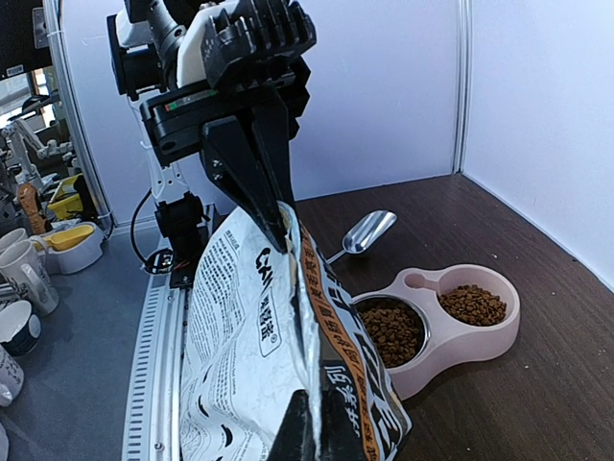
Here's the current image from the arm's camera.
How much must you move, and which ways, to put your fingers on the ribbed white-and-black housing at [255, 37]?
left 2.2 cm, up 10.9 cm, forward 6.0 cm
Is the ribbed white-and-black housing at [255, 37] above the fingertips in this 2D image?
yes
